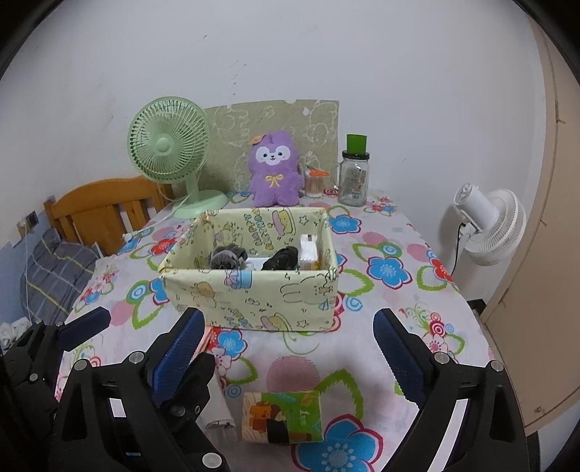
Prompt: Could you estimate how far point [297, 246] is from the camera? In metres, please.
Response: ~0.36 metres.

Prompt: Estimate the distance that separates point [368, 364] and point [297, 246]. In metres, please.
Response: ~0.21 metres.

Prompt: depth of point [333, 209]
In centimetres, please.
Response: ~55 centimetres.

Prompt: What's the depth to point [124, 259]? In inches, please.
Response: ~16 inches.

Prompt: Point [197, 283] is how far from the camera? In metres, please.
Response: ~0.21 metres.

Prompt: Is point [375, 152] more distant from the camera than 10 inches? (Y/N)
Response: Y.

